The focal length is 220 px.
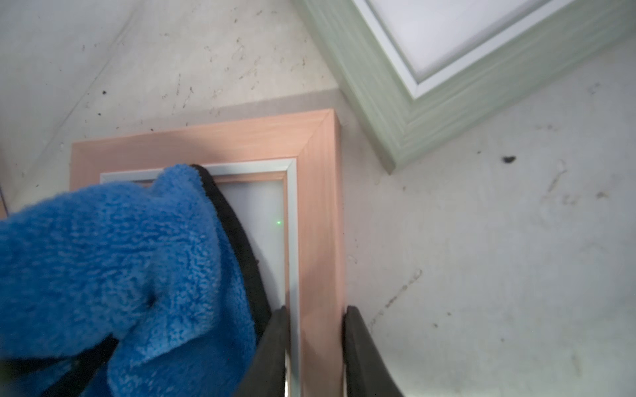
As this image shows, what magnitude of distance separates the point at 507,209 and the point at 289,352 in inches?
4.05

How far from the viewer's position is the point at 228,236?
0.11 m

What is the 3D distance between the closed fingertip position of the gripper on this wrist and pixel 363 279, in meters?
0.03

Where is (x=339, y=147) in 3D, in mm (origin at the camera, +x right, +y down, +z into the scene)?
(12, -21, 102)

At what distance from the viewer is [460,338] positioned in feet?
0.30

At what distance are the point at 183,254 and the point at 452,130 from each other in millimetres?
115

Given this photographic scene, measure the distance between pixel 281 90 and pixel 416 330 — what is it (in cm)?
12.1

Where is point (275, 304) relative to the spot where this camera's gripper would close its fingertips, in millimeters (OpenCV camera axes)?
(-19, -3, 10)

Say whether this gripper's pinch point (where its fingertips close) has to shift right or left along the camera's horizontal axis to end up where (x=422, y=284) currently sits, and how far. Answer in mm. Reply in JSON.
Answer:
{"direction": "right", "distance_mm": 45}

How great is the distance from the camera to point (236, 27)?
122 millimetres

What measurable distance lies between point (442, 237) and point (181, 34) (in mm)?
173

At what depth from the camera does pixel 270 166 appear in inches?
4.08

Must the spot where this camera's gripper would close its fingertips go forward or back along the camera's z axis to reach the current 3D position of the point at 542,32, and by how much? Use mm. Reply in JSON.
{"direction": "back", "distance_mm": 21}

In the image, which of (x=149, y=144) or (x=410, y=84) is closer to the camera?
(x=410, y=84)

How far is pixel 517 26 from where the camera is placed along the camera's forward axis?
73 millimetres

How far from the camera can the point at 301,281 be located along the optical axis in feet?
0.31

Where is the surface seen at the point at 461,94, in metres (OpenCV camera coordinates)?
(0.051, -0.033, 0.076)

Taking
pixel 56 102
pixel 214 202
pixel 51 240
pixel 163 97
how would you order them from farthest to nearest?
pixel 56 102, pixel 163 97, pixel 214 202, pixel 51 240

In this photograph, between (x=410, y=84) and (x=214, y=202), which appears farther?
(x=214, y=202)

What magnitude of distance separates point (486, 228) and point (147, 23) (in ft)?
0.70

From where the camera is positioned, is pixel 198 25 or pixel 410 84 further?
pixel 198 25

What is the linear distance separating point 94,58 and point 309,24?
15.1 centimetres

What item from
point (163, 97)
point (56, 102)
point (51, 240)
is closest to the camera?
point (51, 240)

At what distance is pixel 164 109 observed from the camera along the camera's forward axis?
13.2 cm

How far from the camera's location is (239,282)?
0.10m

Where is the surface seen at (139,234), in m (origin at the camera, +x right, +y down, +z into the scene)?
(-0.067, 0.014, 0.086)

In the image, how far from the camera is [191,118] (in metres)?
0.13
